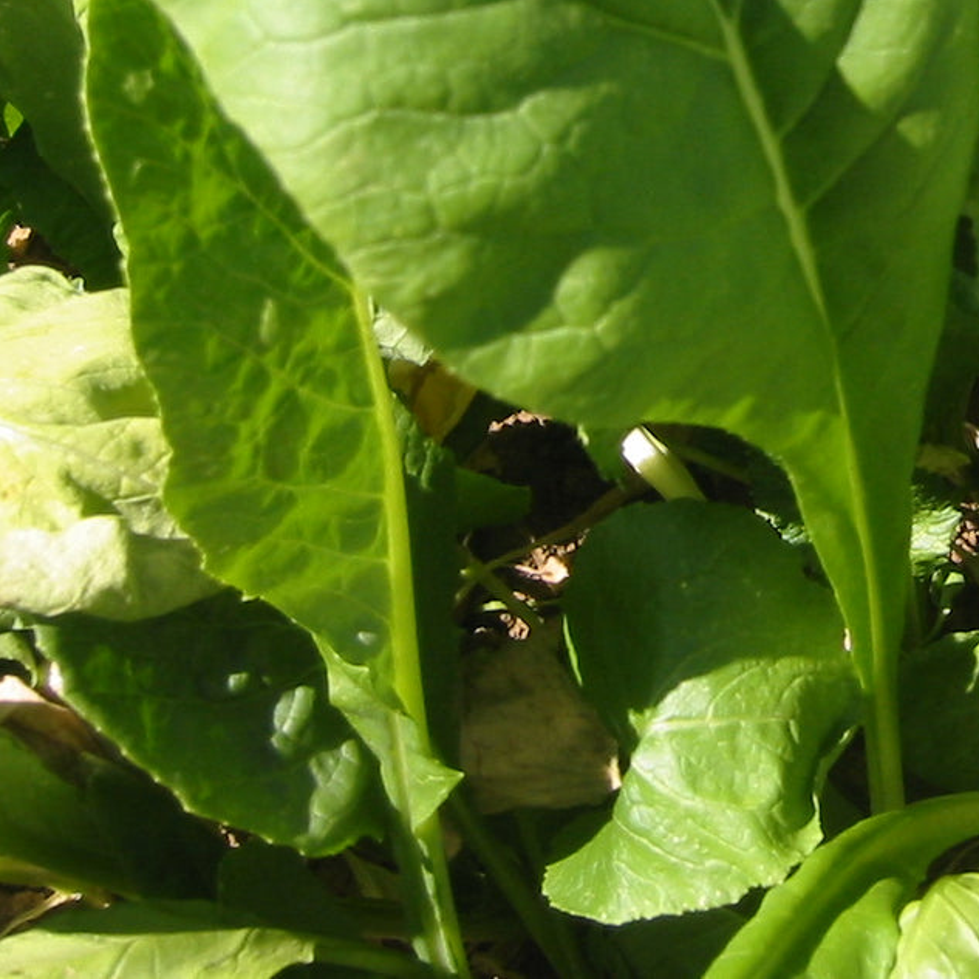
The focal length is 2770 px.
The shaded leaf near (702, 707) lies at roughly 493 millimetres from the camera.
